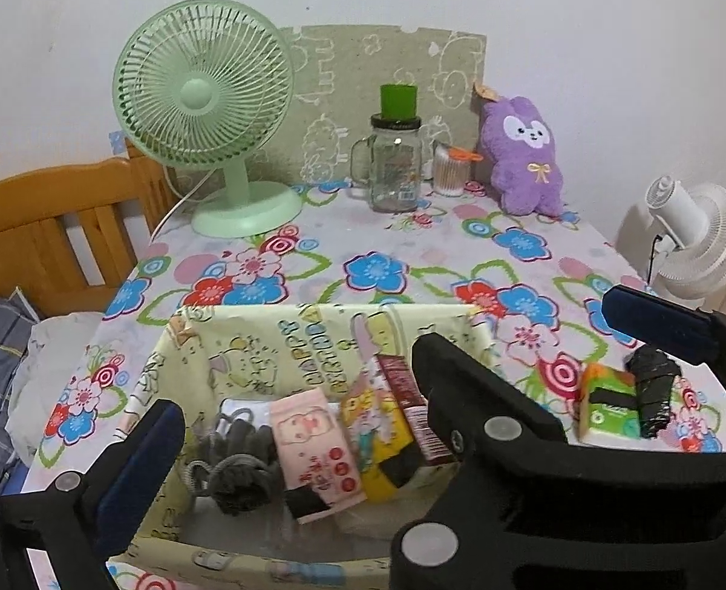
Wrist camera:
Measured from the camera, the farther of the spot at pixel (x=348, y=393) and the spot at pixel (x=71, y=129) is the spot at pixel (x=71, y=129).
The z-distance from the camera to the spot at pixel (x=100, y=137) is 52.4 cm.
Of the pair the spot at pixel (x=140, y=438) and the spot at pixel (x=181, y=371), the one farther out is the spot at pixel (x=181, y=371).
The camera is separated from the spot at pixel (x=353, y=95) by 56.8 cm.
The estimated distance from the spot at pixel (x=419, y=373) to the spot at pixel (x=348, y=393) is 12.5 cm.
